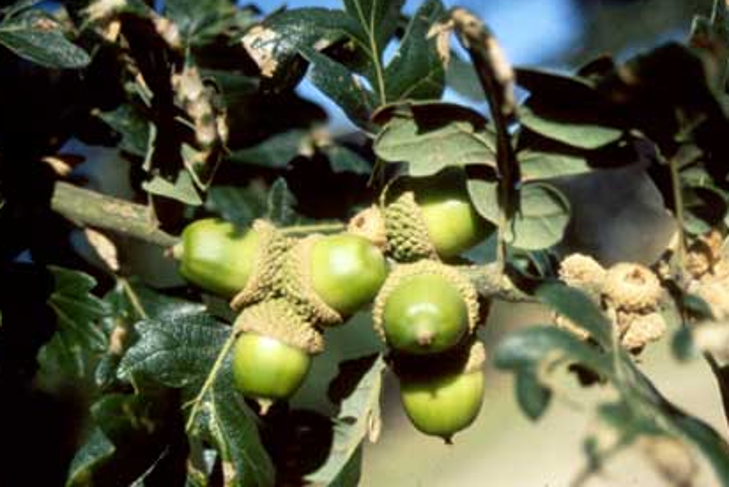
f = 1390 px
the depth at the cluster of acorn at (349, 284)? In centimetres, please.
~31.5 centimetres

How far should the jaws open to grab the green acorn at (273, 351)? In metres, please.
~0.019 metres

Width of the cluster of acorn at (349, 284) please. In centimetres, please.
~6.8 centimetres

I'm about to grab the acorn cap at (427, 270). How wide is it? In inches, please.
~0.9 inches

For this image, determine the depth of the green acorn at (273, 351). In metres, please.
~0.315 metres

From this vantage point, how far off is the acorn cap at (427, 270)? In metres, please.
~0.317 metres

